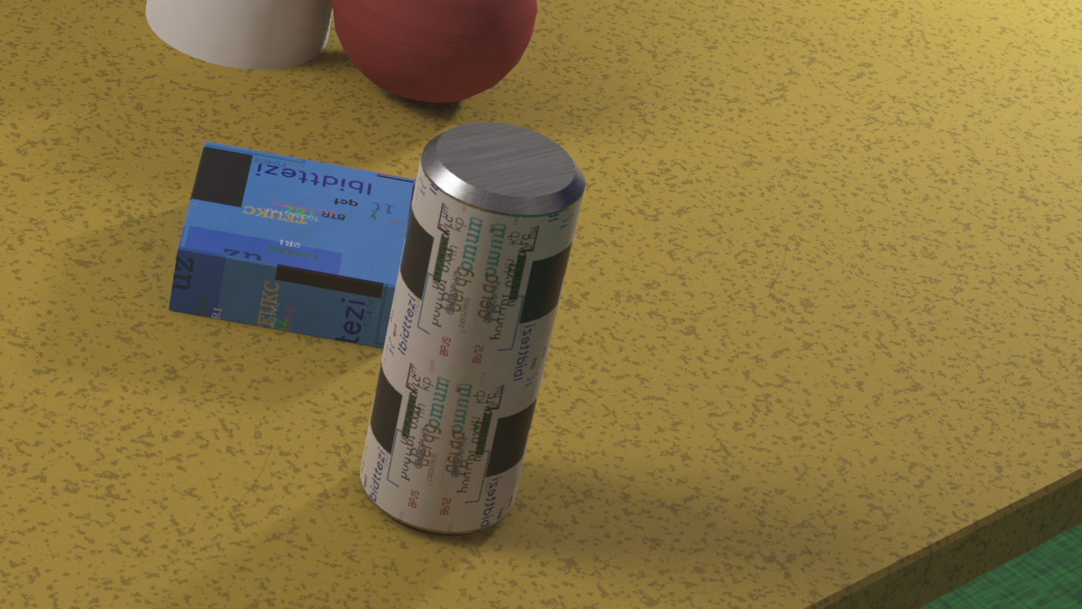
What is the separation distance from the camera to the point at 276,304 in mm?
1192

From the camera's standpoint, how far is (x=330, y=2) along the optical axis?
1.365 meters

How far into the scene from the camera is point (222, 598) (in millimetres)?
1065

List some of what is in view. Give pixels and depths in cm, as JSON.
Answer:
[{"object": "box", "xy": [292, 245], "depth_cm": 119.6}]

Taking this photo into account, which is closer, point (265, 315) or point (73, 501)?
point (73, 501)

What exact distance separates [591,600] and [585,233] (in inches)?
9.07

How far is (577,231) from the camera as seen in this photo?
129.4 cm

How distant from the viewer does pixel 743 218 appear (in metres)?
1.326

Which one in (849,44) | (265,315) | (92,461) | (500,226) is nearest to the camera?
(500,226)

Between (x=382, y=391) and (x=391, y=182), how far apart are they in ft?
0.535

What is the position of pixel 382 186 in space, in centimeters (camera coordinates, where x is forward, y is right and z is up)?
(124.1, -5.9, 4.4)

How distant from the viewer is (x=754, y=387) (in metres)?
1.225

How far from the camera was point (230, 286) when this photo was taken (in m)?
1.188

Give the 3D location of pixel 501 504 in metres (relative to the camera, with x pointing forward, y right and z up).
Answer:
(1.115, -0.013, -0.067)

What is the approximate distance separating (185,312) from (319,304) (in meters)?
0.049

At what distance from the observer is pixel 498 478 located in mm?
1104

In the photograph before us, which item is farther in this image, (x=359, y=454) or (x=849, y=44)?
(x=849, y=44)
